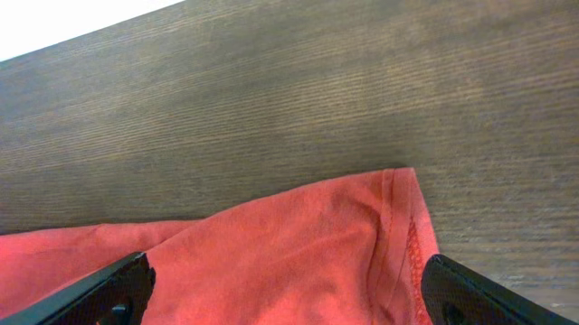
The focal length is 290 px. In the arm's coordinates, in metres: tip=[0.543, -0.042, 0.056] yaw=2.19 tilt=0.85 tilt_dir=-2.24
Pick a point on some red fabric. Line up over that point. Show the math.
Red fabric: at (310, 256)
Spot straight below the gripper: (323, 272)
Error right in the image ≈ -0.006 m
Error up in the image ≈ 0.008 m
Image right, in the arm's axes = (cos(yaw), sin(yaw)) = (cos(2.19), sin(2.19)) = (-0.580, 0.814)
Image up, in the arm's axes = (-sin(yaw), cos(yaw)) = (-0.814, -0.580)
Move = error right · image right + error up · image up = -0.006 · (-0.580, 0.814) + 0.008 · (-0.814, -0.580) = (-0.003, -0.010) m
Goal = tip + move = (0.543, -0.042) + (-0.003, -0.010) = (0.540, -0.052) m
Distance to move = √((-0.003)² + (-0.010)²) = 0.010 m
Lined up before moving (within 0.02 m)? 0.010 < 0.02, so yes
